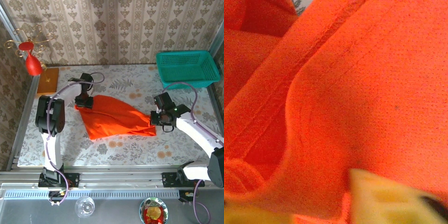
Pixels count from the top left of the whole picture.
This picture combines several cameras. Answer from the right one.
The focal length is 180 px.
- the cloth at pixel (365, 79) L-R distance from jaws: 19 mm to the right
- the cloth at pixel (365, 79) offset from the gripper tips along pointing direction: 12 mm
